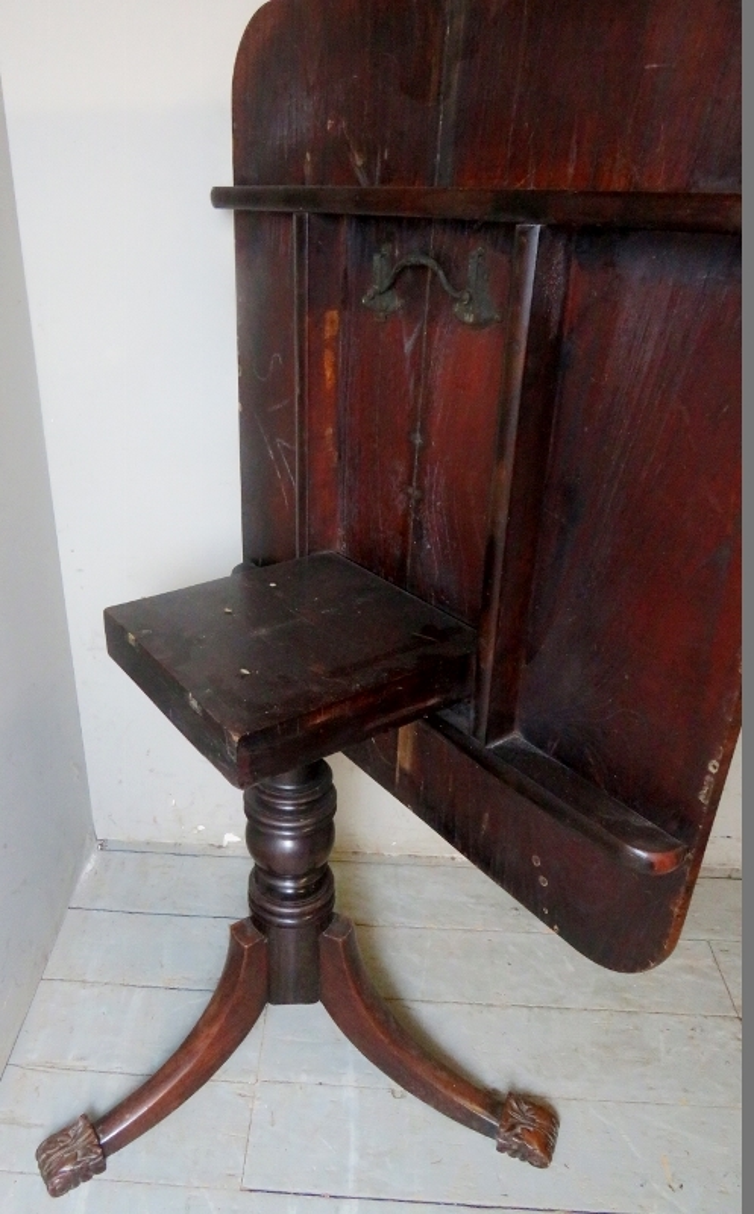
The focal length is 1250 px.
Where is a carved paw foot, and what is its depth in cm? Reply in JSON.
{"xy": [70, 1158], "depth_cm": 162.2}
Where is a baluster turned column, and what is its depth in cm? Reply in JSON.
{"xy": [293, 874], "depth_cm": 164.3}
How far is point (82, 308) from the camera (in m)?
1.761
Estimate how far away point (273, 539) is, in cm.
165.5
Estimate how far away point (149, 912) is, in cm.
204.5
